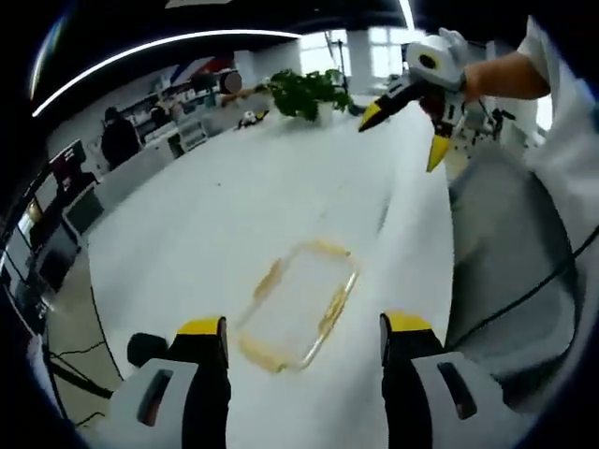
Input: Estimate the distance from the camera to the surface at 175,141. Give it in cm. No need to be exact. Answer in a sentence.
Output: I'd estimate 210cm.
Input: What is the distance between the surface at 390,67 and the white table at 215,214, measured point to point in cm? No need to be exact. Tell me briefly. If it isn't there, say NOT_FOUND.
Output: roughly 522cm
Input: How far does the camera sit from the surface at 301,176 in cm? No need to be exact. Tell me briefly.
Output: 50cm from the camera.
